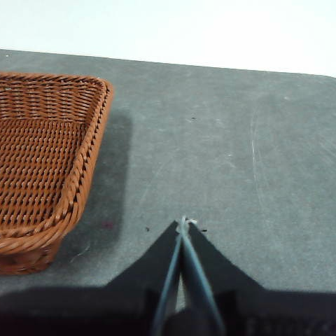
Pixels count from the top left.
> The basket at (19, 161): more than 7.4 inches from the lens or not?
yes
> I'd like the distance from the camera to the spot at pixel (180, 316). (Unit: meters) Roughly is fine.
0.11
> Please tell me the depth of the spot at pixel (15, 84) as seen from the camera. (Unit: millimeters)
400
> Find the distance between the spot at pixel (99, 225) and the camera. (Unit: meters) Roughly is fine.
0.29
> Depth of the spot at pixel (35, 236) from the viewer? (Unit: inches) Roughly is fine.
8
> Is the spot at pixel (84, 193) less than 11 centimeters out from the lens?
no
